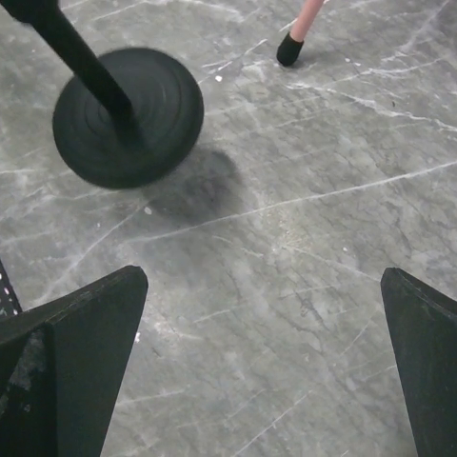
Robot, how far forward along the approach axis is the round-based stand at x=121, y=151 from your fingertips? ~13.3 centimetres.
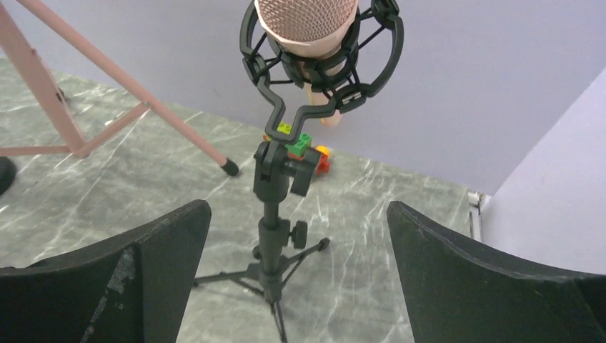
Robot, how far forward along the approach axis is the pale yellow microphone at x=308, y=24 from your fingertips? ~5.8 centimetres.
